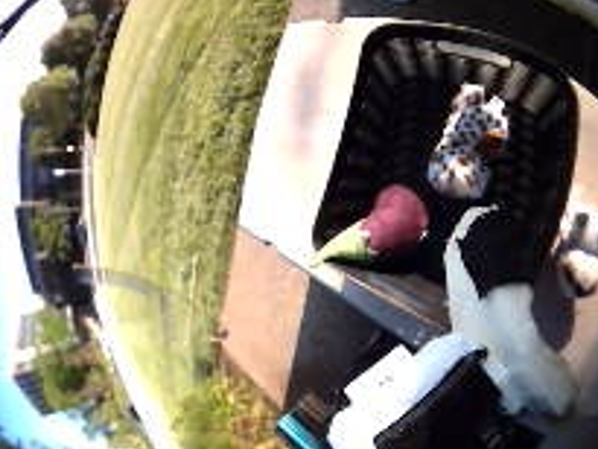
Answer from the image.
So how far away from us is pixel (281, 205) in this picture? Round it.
Around 55 cm.
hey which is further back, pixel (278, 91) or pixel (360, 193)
Pixel (278, 91).
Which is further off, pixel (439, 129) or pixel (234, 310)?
Pixel (234, 310).
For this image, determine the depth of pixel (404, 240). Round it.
Around 31 cm.
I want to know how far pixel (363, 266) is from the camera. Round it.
Around 34 cm.
